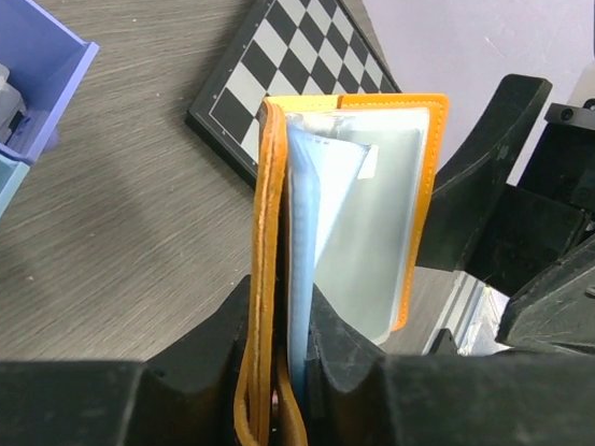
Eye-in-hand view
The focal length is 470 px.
Is it the case that the surface at x=268, y=325 is closer to the camera than the surface at x=585, y=148?
a: No
b: Yes
Answer: b
Is it the case that the surface at x=507, y=341 is closer to the camera than the surface at x=283, y=239?
a: No
b: Yes
Answer: a
Is it the case that the surface at x=254, y=11 is closer to the camera than the surface at x=447, y=16?
a: Yes
b: No
Answer: a
